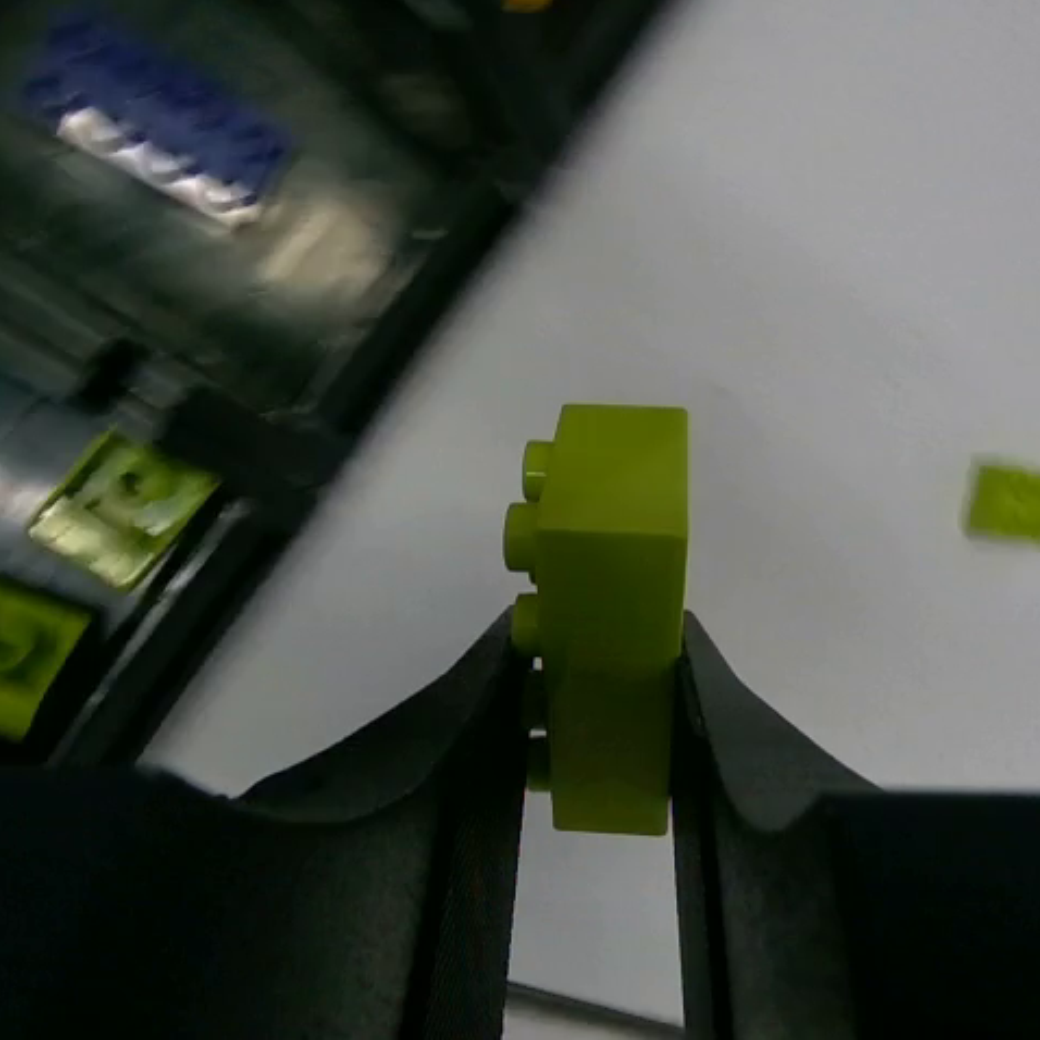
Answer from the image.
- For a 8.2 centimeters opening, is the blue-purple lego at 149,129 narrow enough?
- yes
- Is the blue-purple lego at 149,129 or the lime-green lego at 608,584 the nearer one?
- the lime-green lego
